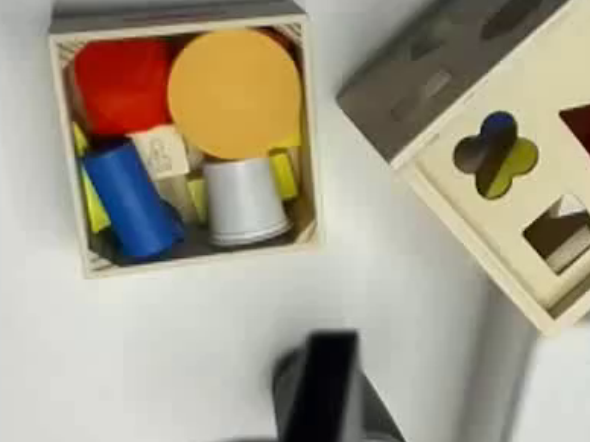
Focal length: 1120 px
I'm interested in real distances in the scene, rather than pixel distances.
Q1. Tell me how far it is between the spot at <190, 6> and the spot at <43, 202>. Use a full sentence.
A1. distance from the spot at <190, 6> to the spot at <43, 202> is roughly 13.9 cm

Q2. Tell me how far it is between the spot at <543, 87> and the spot at <113, 407>. Use a full sentence.
A2. distance from the spot at <543, 87> to the spot at <113, 407> is roughly 33.3 cm

Q3. Tell me how far it is between the spot at <374, 210> and the spot at <362, 242>. Use a full sentence.
A3. distance from the spot at <374, 210> to the spot at <362, 242> is roughly 2.2 cm

Q4. Let me know whether the spot at <543, 87> is farther from the camera than 20 cm. Reply YES or NO.
A4. YES.

Q5. How far is the spot at <113, 407> from me, looking through this camera? Use a full sentence.
A5. The distance between the camera and the spot at <113, 407> comes out to 70.6 cm.

